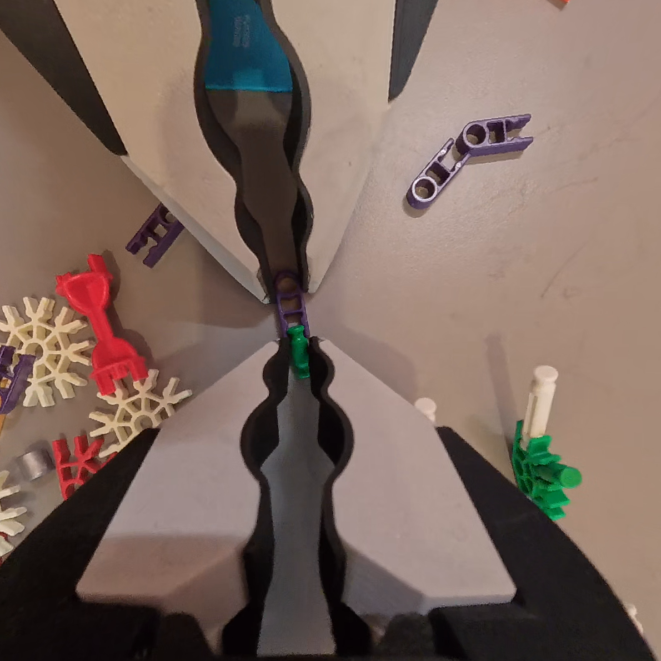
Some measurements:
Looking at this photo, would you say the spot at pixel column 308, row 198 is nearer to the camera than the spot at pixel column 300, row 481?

Yes

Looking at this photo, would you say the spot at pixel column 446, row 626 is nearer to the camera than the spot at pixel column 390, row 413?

Yes

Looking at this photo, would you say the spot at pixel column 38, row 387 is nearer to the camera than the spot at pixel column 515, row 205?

Yes

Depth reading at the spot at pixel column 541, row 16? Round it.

7 inches

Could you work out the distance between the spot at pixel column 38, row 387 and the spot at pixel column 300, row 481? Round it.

4 inches

